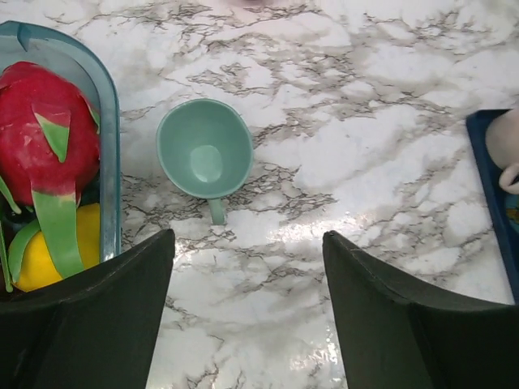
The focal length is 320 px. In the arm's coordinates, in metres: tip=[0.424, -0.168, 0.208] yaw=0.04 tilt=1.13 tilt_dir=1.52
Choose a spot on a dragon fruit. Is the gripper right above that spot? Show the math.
Dragon fruit: pixel (45, 122)
Spot straight below the gripper: (223, 260)
Error right in the picture ≈ -0.141 m
Error up in the picture ≈ 0.094 m
Picture right, in the arm's axes = (cos(yaw), sin(yaw)) = (cos(0.04), sin(0.04)) = (0.999, 0.040)
Picture up, in the arm's axes = (-sin(yaw), cos(yaw)) = (-0.040, 0.999)
Move = error right · picture right + error up · picture up = -0.141 · (0.999, 0.040) + 0.094 · (-0.040, 0.999) = (-0.145, 0.088) m
Target = tip + move = (0.424, -0.168) + (-0.145, 0.088) = (0.279, -0.080) m
Distance to move = √((-0.145)² + 0.088²) = 0.170 m
Lined up (within 0.02 m)? 0.170 ≥ 0.02, so no
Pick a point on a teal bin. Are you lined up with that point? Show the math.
Teal bin: pixel (109, 162)
Spot straight below the gripper: (223, 260)
Error right in the picture ≈ -0.097 m
Error up in the picture ≈ 0.070 m
Picture right, in the arm's axes = (cos(yaw), sin(yaw)) = (cos(0.04), sin(0.04)) = (0.999, 0.040)
Picture up, in the arm's axes = (-sin(yaw), cos(yaw)) = (-0.040, 0.999)
Move = error right · picture right + error up · picture up = -0.097 · (0.999, 0.040) + 0.070 · (-0.040, 0.999) = (-0.100, 0.066) m
Target = tip + move = (0.424, -0.168) + (-0.100, 0.066) = (0.324, -0.102) m
Distance to move = √((-0.100)² + 0.066²) = 0.120 m
Lined up (within 0.02 m)? 0.120 ≥ 0.02, so no
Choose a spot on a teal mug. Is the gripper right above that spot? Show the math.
Teal mug: pixel (204, 149)
Spot straight below the gripper: (223, 260)
Error right in the picture ≈ -0.024 m
Error up in the picture ≈ 0.116 m
Picture right, in the arm's axes = (cos(yaw), sin(yaw)) = (cos(0.04), sin(0.04)) = (0.999, 0.040)
Picture up, in the arm's axes = (-sin(yaw), cos(yaw)) = (-0.040, 0.999)
Move = error right · picture right + error up · picture up = -0.024 · (0.999, 0.040) + 0.116 · (-0.040, 0.999) = (-0.029, 0.115) m
Target = tip + move = (0.424, -0.168) + (-0.029, 0.115) = (0.395, -0.053) m
Distance to move = √((-0.029)² + 0.115²) = 0.119 m
Lined up (within 0.02 m)? 0.119 ≥ 0.02, so no
